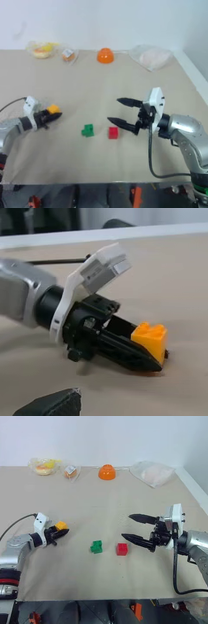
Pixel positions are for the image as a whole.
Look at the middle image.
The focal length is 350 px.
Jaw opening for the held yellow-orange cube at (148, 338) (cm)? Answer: roughly 3.6 cm
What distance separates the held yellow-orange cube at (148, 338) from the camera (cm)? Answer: Its depth is about 34.8 cm.
